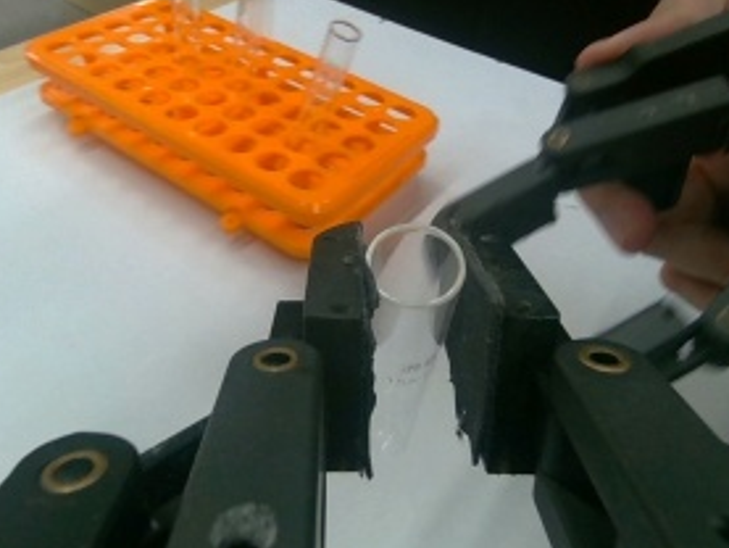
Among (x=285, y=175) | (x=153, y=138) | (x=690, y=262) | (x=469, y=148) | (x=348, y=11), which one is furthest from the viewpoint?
(x=348, y=11)

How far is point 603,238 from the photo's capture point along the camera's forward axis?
1.141ft

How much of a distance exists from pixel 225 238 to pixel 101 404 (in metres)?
0.113

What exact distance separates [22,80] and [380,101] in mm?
302

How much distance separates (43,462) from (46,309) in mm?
245

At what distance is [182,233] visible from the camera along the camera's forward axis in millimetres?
319

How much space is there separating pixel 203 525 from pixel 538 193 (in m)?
0.133

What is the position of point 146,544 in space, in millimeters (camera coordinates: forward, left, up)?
(61, 23, -29)

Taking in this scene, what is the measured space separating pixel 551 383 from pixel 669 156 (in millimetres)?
111

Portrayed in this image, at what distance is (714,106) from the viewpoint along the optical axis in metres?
0.146

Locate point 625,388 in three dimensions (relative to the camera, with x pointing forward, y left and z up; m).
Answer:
(0.068, -0.030, -0.013)

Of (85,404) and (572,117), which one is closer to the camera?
(572,117)

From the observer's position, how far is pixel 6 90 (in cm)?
43.0

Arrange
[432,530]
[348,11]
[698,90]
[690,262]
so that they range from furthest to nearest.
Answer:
[348,11], [432,530], [690,262], [698,90]

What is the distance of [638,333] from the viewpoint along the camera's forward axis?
0.142m

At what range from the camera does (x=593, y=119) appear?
15.9 centimetres

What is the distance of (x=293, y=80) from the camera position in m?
0.355

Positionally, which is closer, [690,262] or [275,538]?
[275,538]

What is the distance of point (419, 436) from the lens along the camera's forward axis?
0.249 metres

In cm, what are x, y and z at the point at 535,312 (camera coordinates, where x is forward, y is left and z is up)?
(7.9, -2.3, -0.5)

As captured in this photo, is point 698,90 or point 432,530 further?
point 432,530

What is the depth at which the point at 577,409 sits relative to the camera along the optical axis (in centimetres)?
6.6

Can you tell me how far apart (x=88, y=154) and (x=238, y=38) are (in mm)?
125
